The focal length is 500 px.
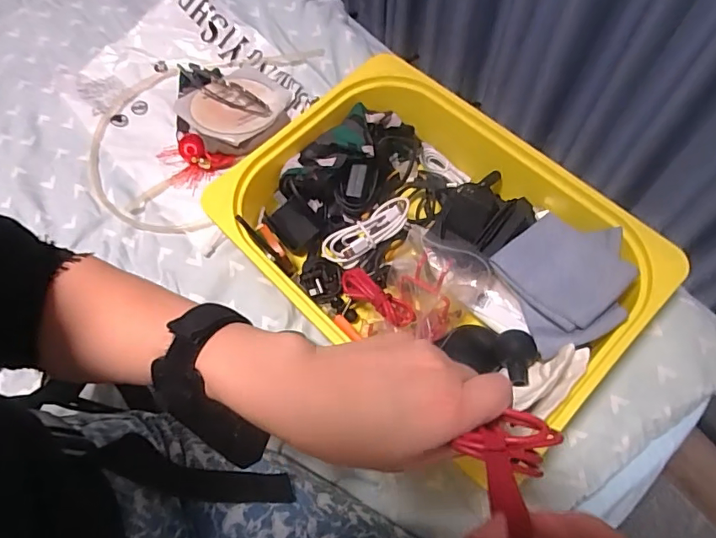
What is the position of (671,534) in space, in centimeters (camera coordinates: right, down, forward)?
(59.4, 50.1, 94.3)

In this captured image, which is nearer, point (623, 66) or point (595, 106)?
point (623, 66)

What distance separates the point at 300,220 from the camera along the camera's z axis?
1.965 ft

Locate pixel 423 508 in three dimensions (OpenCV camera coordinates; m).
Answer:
(0.061, 0.223, 0.466)

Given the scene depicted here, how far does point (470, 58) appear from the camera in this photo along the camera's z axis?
1507 mm

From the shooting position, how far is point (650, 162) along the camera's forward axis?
1048mm

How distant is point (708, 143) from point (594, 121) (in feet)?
0.90

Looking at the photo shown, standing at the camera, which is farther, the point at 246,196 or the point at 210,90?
the point at 210,90

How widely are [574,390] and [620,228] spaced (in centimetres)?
17.9

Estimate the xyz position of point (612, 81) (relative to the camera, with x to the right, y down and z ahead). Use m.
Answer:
(0.555, -0.408, 1.086)

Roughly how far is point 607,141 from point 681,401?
79.8cm

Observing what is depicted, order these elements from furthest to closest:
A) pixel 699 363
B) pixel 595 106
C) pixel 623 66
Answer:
pixel 595 106, pixel 623 66, pixel 699 363

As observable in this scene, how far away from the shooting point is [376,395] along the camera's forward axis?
0.25 metres

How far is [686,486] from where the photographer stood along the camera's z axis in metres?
1.07

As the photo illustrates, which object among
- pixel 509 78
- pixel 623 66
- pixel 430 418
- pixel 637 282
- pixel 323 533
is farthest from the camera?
pixel 509 78

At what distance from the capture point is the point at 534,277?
0.50 meters

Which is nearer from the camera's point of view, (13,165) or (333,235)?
(333,235)

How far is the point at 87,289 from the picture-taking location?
307 mm

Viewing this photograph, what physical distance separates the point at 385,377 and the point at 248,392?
7.2 cm

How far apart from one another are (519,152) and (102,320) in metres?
0.45

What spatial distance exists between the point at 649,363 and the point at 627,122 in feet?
2.48

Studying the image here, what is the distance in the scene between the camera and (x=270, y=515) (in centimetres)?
40.4

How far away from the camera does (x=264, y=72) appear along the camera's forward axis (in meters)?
0.73
